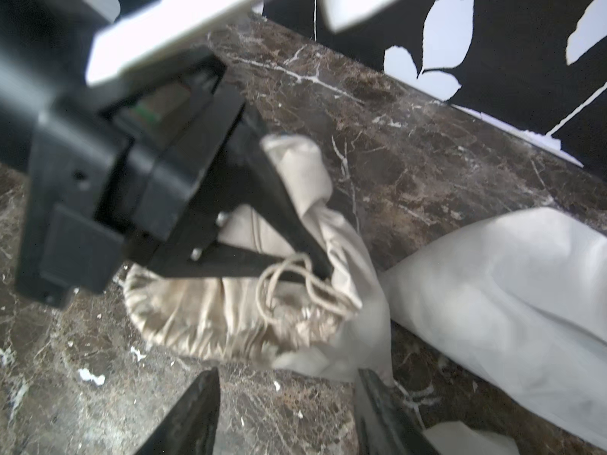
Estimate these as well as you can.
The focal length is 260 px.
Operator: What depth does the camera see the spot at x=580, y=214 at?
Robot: The depth is 34.1 cm.
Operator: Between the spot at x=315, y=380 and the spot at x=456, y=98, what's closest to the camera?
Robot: The spot at x=315, y=380 is nearer the lens.
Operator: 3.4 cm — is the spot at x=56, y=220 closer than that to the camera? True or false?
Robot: false
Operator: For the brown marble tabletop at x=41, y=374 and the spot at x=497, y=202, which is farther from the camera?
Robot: the spot at x=497, y=202
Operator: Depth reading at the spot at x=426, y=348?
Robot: About 25.7 cm.
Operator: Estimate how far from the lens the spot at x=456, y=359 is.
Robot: The spot at x=456, y=359 sits about 21.7 cm away.
